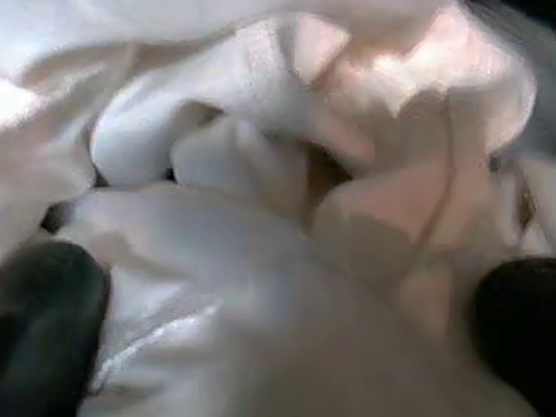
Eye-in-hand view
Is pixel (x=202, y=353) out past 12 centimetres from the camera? no
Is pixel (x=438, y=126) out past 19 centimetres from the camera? no
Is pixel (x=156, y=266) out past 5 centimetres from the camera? yes
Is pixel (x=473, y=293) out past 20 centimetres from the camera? no
